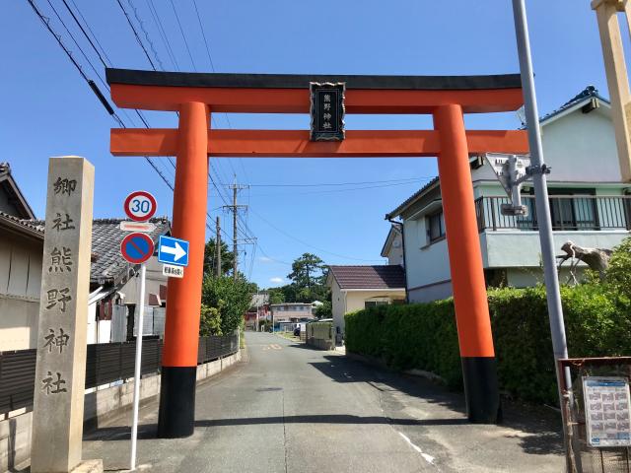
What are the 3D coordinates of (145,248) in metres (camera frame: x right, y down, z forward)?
(-2.44, 0.18, 6.88)

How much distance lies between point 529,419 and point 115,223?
15.0 m

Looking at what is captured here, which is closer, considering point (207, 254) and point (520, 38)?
point (520, 38)

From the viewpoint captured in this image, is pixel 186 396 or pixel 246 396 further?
pixel 246 396

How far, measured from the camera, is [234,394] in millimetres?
12484

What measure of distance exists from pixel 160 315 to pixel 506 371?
11.8 meters

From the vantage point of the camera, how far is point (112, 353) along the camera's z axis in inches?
376

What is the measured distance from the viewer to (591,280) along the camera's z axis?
980cm

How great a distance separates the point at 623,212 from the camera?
15.7 m

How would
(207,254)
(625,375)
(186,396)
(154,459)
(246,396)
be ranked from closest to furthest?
(625,375)
(154,459)
(186,396)
(246,396)
(207,254)

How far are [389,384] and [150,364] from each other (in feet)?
22.1

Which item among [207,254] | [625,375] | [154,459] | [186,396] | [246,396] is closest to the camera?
[625,375]

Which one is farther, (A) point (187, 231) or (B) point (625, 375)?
(A) point (187, 231)

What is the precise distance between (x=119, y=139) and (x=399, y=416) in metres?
7.34

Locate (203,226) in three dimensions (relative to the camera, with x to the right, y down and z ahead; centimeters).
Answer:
(-200, -18, 855)

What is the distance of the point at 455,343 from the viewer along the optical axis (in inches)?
465

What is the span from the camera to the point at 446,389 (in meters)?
12.3

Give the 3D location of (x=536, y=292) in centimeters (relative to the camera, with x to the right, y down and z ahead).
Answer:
(429, 108, 928)

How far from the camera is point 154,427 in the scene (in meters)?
8.45

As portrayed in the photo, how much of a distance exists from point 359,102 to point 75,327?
636 cm

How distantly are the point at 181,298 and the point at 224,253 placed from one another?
43.6 metres

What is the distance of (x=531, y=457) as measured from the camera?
6.37 m

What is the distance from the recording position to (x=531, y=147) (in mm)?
6816
